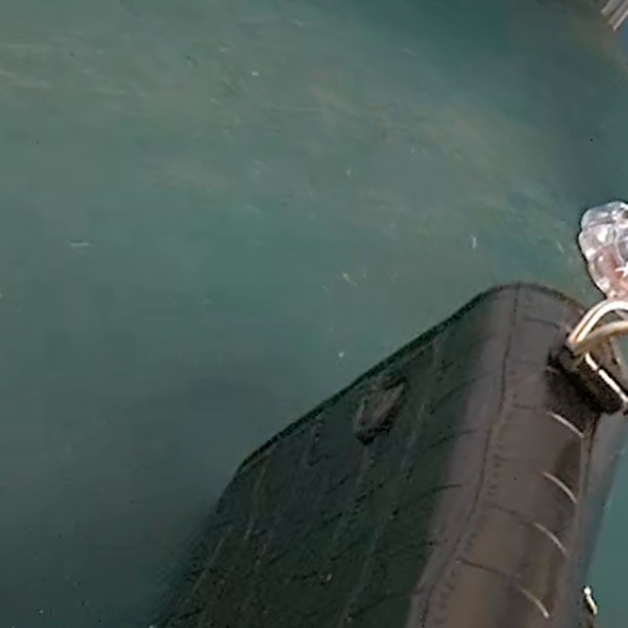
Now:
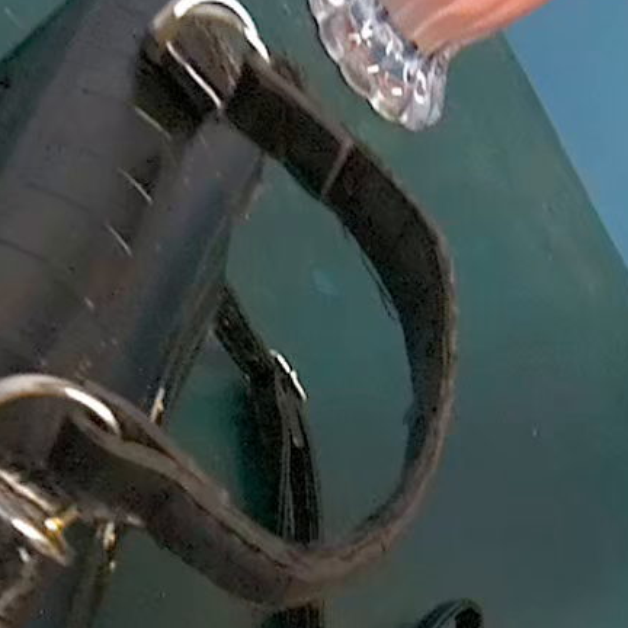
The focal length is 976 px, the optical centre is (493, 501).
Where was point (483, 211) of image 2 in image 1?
out of view
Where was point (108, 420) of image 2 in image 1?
out of view
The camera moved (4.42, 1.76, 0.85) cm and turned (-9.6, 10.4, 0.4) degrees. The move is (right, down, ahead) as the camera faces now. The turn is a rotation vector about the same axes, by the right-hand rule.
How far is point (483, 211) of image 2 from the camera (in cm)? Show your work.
In image 1: out of view, so can't triangulate
Depth by eye ≈ 54.2 cm
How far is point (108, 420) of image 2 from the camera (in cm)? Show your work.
In image 1: out of view, so can't triangulate
Depth by eye ≈ 13.9 cm
